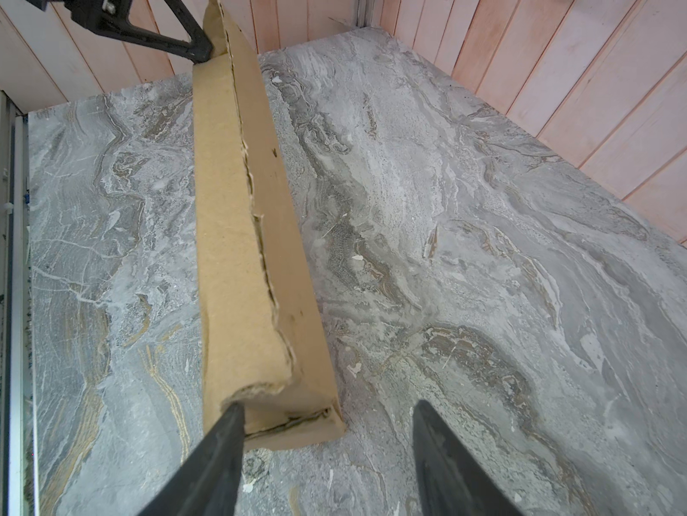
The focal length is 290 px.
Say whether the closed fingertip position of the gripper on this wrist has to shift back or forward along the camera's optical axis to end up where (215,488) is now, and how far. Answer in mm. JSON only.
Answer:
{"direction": "back", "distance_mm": 32}

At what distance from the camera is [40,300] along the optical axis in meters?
0.288

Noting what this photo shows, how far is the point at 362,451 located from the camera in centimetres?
24.9

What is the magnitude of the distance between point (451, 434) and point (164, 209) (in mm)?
394

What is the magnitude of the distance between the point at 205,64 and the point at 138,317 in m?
0.237

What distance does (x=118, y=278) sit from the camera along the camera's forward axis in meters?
0.307

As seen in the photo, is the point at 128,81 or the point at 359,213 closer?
the point at 359,213

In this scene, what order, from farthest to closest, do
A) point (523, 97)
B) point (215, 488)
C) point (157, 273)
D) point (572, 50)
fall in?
point (523, 97) > point (572, 50) > point (157, 273) > point (215, 488)

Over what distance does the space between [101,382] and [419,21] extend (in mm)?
751

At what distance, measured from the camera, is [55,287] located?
29.6cm

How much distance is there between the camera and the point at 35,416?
0.239 metres

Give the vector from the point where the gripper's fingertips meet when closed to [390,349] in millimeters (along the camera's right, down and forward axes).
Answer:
(52, 37, 198)

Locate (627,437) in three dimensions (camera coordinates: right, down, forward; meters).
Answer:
(0.248, 0.147, 0.273)

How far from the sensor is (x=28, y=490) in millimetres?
231

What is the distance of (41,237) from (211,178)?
310 mm

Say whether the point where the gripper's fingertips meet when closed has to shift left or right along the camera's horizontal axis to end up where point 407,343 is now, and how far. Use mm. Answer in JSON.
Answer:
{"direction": "right", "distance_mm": 70}

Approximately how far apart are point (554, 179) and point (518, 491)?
0.380 m

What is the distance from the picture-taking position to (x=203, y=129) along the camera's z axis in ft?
0.678

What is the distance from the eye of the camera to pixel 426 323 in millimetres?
310

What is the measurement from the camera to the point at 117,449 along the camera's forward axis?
0.764ft

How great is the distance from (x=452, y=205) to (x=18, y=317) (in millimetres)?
526

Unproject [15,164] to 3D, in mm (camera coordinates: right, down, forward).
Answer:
(-494, -132, 405)

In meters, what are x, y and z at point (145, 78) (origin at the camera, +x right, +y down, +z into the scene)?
(-0.403, -0.343, 0.559)

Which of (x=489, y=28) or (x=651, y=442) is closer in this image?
(x=651, y=442)

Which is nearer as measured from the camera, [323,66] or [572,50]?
[572,50]

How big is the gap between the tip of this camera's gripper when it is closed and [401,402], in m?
0.199

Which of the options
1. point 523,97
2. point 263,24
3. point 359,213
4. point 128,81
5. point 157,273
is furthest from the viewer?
point 263,24
